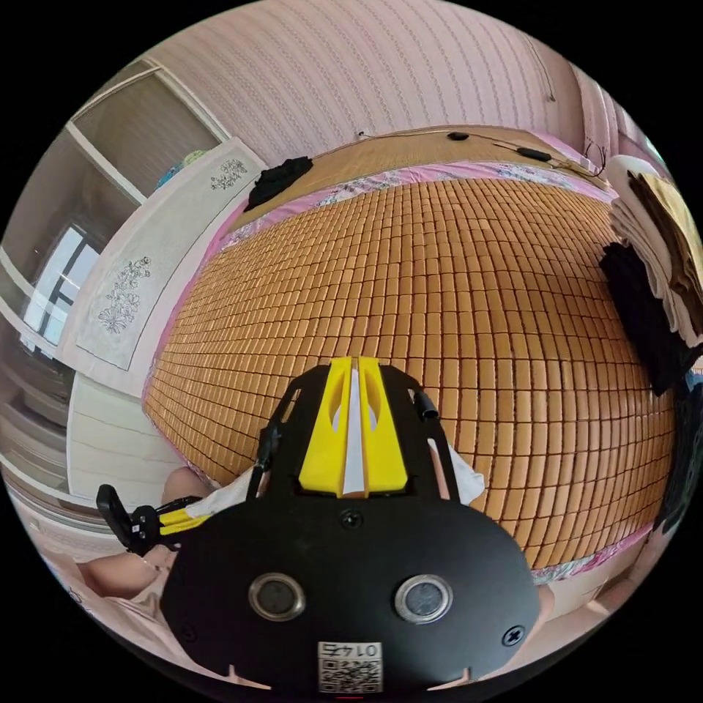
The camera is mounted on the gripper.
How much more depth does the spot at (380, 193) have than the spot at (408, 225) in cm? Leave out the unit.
12.2
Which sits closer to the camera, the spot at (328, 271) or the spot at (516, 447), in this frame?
spot at (516, 447)
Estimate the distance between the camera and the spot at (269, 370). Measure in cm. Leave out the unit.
42.1
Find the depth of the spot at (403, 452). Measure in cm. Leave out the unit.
6.6
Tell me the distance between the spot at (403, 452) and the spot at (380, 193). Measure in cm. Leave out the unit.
78.7
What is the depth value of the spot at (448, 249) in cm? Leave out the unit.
37.8
